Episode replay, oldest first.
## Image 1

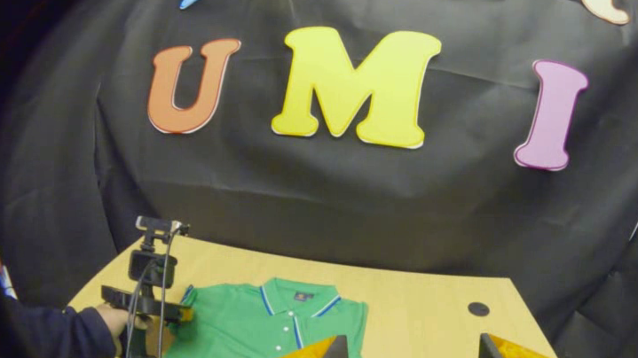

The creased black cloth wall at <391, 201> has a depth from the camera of 674 millimetres.
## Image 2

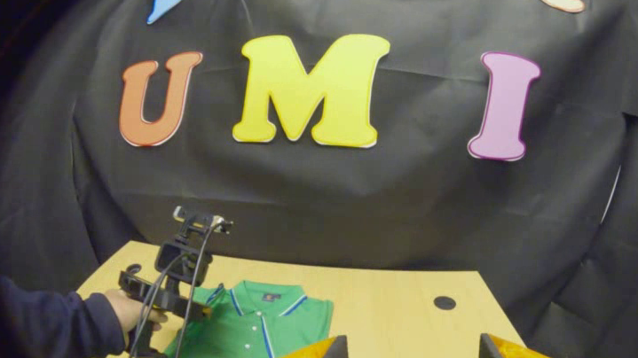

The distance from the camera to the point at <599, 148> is 526 millimetres.
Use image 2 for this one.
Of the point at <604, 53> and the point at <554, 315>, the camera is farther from the point at <554, 315>.
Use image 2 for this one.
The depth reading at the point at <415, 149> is 657 millimetres.
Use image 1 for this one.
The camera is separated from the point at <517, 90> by 532 millimetres.
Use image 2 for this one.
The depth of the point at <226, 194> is 759 millimetres.
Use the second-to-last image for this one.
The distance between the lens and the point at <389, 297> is 599 millimetres.
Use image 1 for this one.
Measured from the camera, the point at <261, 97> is 704 millimetres away.
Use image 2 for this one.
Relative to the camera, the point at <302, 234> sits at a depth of 756 millimetres.
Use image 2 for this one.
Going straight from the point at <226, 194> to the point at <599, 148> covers 1097 millimetres.
